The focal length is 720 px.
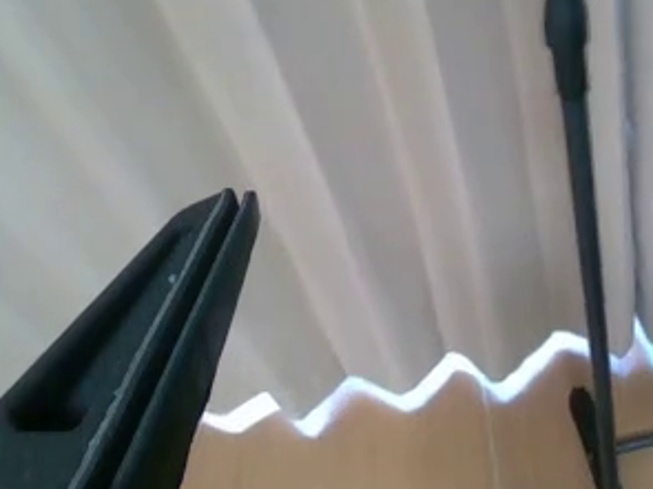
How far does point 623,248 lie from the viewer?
1004 mm

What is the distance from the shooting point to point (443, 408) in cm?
126.9

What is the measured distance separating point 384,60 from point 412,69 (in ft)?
0.121

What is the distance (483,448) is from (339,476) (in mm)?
254

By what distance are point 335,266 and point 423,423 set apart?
1.254 ft

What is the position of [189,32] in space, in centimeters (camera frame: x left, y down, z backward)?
(14.8, -23.7, -83.4)

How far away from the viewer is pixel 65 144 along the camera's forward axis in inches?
36.92

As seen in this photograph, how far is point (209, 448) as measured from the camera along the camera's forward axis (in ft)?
4.591

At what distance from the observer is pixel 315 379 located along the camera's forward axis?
4.278 feet

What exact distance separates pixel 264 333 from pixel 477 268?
1.175ft

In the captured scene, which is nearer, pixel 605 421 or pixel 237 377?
pixel 605 421

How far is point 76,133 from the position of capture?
0.921m

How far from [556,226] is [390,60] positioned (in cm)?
38.5

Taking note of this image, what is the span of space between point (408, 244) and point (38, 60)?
1.707 ft

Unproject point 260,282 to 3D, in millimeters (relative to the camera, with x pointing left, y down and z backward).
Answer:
(95, 54, -1118)

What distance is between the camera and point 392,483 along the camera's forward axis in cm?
121.3

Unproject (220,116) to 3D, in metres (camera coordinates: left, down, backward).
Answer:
(0.126, -0.160, -0.922)

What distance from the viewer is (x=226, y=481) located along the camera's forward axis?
133.3cm

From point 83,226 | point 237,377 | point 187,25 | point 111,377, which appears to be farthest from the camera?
point 237,377

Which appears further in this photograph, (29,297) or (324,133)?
(29,297)

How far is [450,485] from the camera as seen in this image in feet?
3.848

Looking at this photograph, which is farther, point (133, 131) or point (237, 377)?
point (237, 377)

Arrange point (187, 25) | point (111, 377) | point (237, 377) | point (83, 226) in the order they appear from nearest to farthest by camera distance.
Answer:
point (111, 377) → point (187, 25) → point (83, 226) → point (237, 377)
